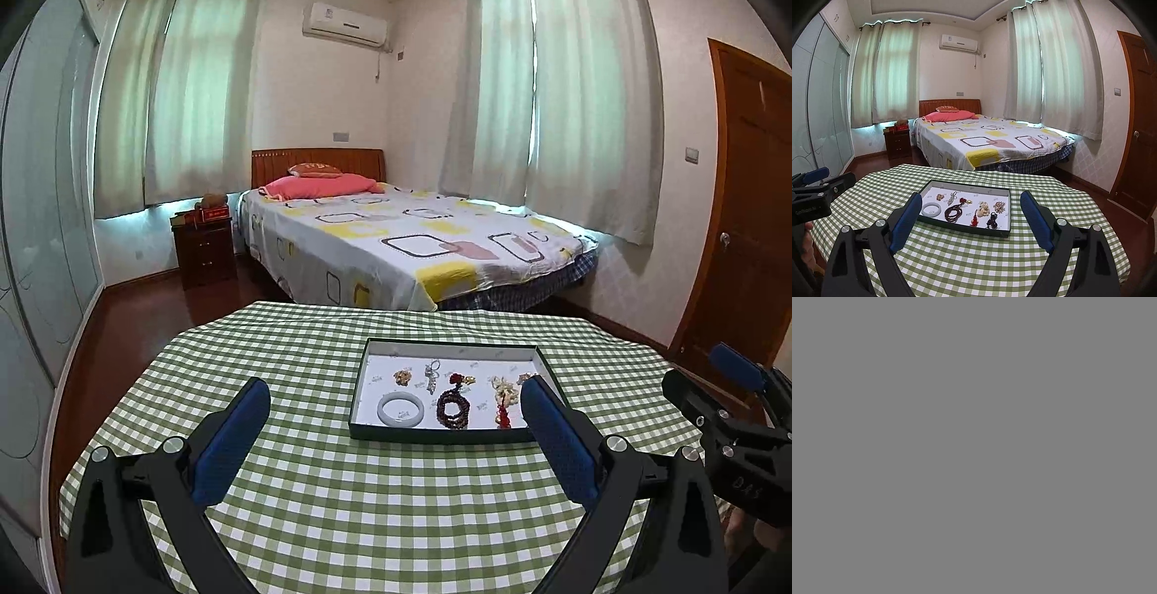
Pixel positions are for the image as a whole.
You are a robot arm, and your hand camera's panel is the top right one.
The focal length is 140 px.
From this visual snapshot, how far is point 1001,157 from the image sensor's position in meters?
0.861

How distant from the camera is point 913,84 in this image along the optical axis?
214.5 cm

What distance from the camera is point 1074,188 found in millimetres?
1298

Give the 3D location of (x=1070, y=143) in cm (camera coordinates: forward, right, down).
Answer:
(131.0, 115.4, -15.5)

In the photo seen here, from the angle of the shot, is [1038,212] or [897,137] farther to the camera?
[897,137]

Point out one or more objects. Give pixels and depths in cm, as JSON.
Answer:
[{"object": "shallow dark-green cardboard tray", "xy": [1006, 207], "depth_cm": 46.0}]

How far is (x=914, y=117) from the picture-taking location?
235.3 cm

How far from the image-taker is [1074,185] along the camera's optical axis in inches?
52.52

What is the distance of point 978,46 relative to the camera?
244.6 centimetres

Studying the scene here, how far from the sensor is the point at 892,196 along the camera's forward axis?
500 millimetres

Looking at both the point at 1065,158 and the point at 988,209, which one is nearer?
the point at 988,209

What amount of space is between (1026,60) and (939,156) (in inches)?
73.48

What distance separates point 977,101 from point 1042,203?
2905 mm

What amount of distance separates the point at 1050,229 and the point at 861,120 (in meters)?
2.752

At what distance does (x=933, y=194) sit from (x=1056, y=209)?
484 mm

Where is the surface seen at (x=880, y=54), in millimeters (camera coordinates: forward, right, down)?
(1580, -1593, -1829)

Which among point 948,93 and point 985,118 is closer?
point 985,118

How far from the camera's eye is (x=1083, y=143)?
4.155 feet
